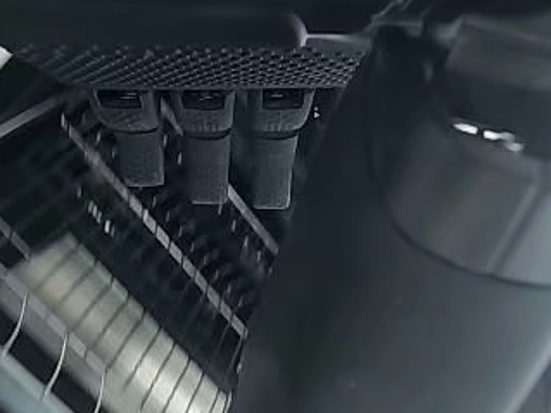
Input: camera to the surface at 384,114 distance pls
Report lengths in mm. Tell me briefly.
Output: The estimated depth of the surface at 384,114 from the camera is 57 millimetres.
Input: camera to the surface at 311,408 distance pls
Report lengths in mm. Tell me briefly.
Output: The estimated depth of the surface at 311,408 from the camera is 70 millimetres.
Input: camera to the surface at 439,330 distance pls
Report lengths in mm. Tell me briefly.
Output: The estimated depth of the surface at 439,330 from the camera is 62 millimetres.
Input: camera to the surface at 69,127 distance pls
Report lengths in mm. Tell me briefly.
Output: The estimated depth of the surface at 69,127 from the camera is 407 millimetres.
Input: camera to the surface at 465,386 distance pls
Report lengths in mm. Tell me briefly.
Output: The estimated depth of the surface at 465,386 from the camera is 66 millimetres.
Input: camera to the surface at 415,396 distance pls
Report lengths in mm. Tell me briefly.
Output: The estimated depth of the surface at 415,396 from the camera is 66 millimetres.
